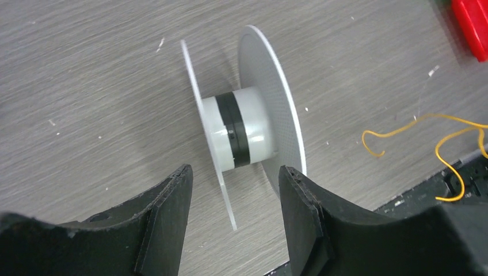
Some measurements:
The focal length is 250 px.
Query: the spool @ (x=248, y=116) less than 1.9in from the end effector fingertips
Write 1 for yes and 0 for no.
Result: 0
